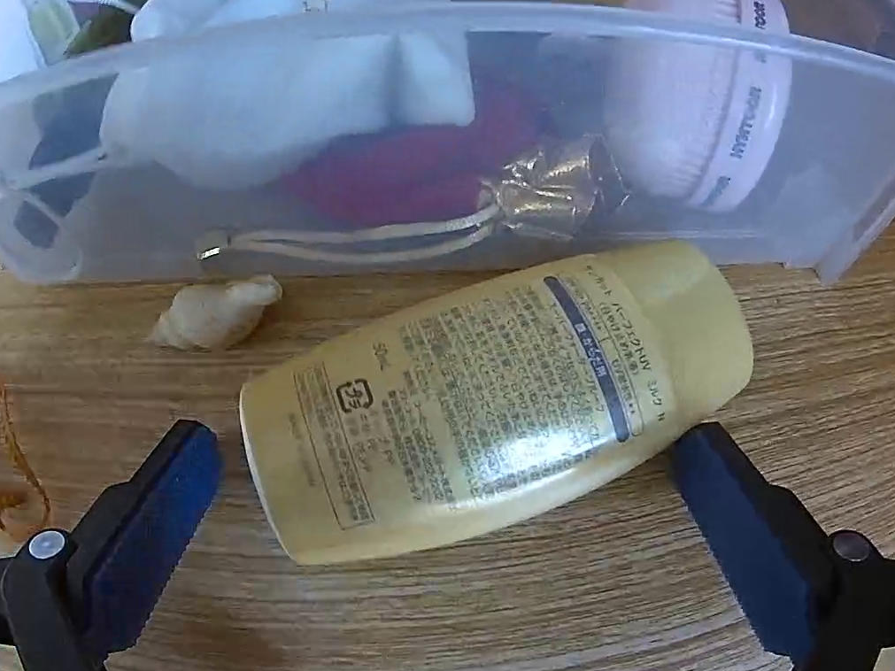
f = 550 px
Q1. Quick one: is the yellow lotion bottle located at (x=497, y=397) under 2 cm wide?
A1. no

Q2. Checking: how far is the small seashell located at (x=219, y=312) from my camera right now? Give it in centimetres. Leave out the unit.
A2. 11.5

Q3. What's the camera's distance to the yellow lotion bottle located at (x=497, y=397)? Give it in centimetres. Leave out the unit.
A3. 9.1

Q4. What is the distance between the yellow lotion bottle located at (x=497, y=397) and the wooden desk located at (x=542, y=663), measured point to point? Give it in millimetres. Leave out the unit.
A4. 56

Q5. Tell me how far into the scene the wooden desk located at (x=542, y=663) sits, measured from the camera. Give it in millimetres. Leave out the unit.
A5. 87

